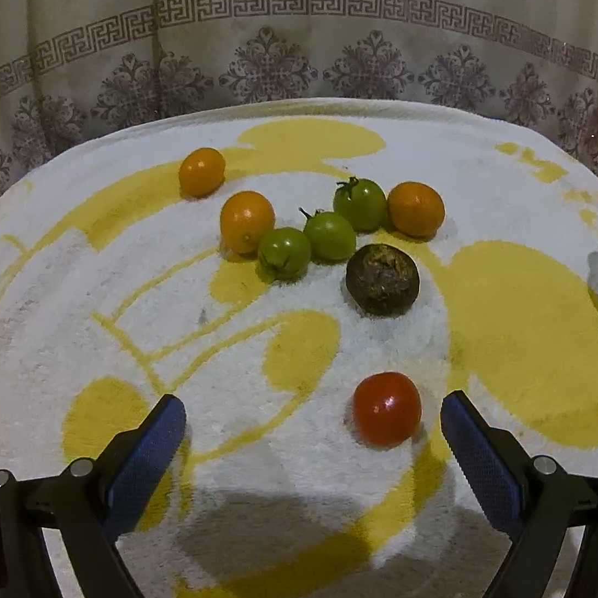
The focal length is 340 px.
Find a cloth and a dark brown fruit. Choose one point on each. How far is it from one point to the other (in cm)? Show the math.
Cloth: at (92, 297), depth ~ 17.2 cm
Dark brown fruit: at (381, 275), depth ~ 16.3 cm
Gap in the image plane ~ 16.6 cm
Depth gap = 17.2 - 16.3 = 0.9 cm
Distance = sqrt(gap in the image plane**2 + depth gap**2) = sqrt(16.6**2 + 0.9**2) = 16.6 cm
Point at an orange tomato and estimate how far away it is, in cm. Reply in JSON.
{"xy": [202, 169], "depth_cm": 23.1}
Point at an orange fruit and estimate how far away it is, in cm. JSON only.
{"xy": [414, 203], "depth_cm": 19.9}
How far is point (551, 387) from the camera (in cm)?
13.9
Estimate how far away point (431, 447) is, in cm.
12.5
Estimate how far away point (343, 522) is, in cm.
10.6
